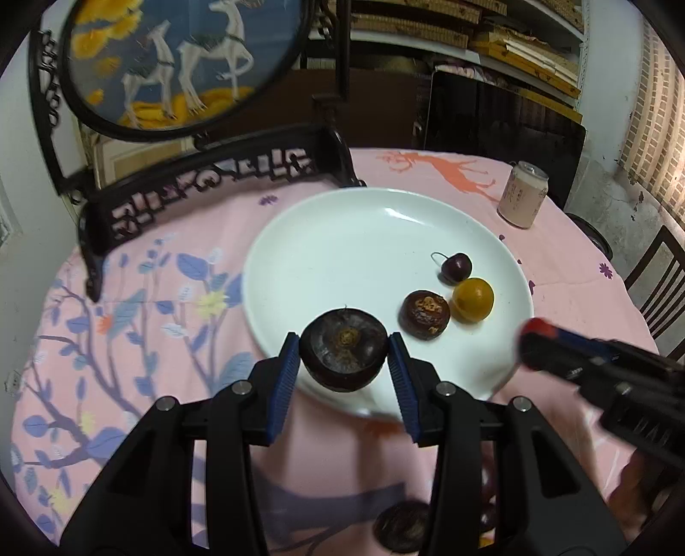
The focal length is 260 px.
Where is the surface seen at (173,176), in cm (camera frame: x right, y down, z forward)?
(-20.6, -11.6, 25.9)

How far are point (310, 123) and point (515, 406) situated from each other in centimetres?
36.9

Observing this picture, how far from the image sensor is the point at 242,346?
0.190 m

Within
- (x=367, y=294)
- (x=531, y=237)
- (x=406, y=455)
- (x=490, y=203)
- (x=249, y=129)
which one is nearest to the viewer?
(x=406, y=455)

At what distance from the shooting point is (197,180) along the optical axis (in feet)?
0.942

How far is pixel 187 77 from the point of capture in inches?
7.52

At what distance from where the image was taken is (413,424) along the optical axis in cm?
7.1

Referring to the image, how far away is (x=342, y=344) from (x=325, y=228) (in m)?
0.183

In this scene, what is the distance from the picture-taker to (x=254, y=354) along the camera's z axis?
0.185 metres

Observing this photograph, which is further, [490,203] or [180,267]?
[490,203]

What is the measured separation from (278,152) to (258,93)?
9.5cm

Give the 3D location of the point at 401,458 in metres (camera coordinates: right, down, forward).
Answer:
(0.039, 0.124, 0.139)

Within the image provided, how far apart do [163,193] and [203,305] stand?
169 mm

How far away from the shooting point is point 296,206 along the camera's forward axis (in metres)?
0.267

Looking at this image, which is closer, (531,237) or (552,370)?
(552,370)

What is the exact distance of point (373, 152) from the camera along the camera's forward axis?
47.5 cm

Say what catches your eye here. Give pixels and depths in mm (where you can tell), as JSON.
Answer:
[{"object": "small orange fruit", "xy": [473, 299], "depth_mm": 193}, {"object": "chair", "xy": [659, 291]}, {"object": "dark brown round fruit", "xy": [342, 349], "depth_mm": 114}, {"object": "white plate", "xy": [342, 239], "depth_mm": 278}, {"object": "drink can", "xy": [522, 195], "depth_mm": 303}, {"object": "dark cherry", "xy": [456, 267], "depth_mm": 227}]

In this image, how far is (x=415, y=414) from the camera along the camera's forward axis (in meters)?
0.072
